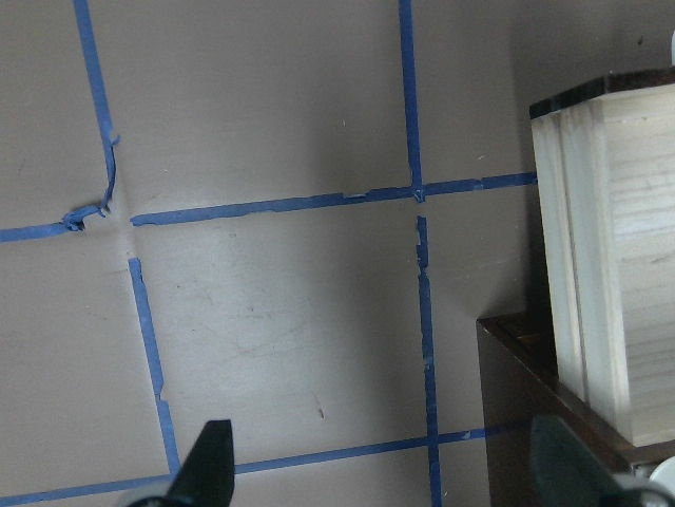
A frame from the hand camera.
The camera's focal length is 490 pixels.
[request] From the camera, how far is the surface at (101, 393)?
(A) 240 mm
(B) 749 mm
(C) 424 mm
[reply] C
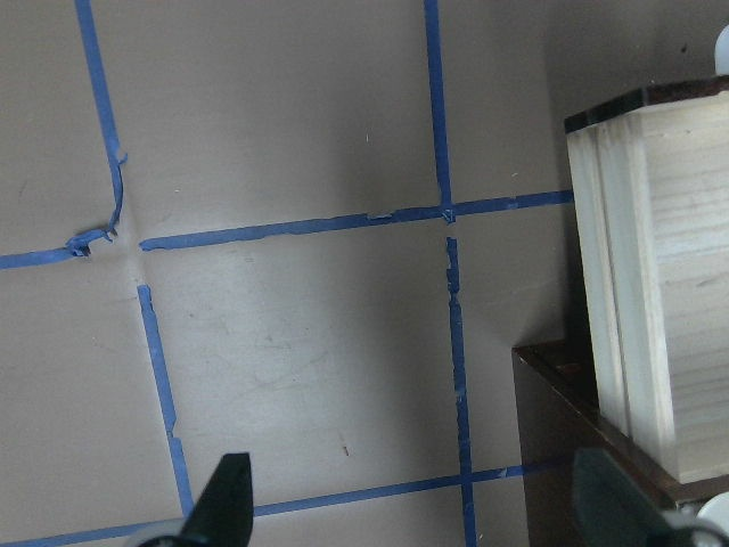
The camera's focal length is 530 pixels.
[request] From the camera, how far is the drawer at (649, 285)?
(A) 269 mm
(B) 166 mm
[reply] A
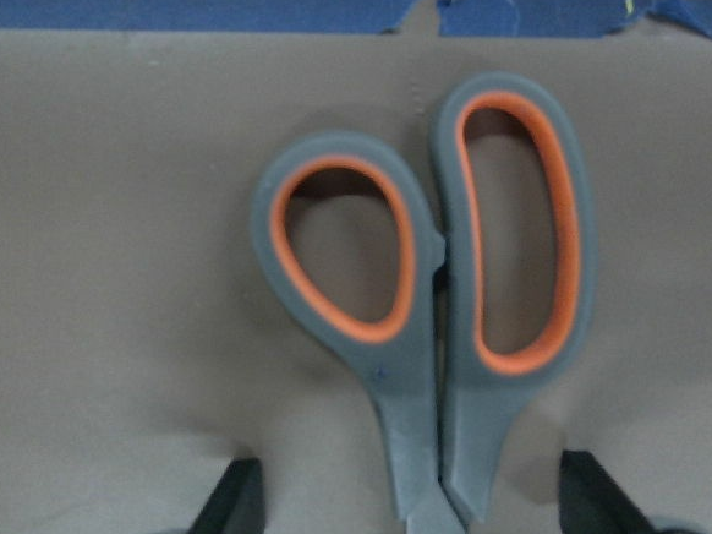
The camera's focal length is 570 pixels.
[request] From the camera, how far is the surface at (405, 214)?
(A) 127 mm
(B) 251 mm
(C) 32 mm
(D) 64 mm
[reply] A
